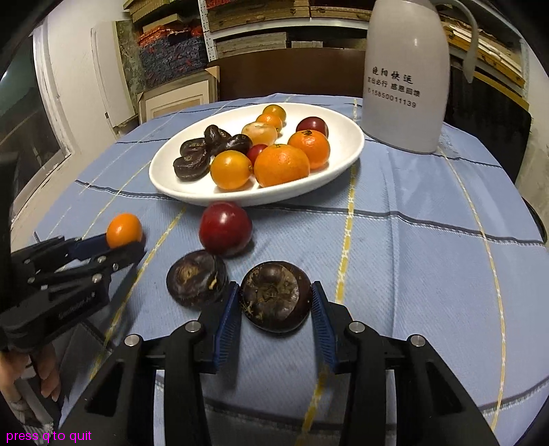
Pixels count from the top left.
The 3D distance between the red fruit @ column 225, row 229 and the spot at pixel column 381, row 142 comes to 266 mm.
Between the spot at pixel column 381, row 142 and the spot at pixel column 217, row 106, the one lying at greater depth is the spot at pixel column 217, row 106.
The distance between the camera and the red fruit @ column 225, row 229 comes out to 135 mm.
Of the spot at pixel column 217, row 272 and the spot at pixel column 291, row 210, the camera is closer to the spot at pixel column 217, row 272.
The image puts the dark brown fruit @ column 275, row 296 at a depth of 109 mm.
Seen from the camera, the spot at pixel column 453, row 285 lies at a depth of 116 mm.
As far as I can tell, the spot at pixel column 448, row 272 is 124 mm from the camera.
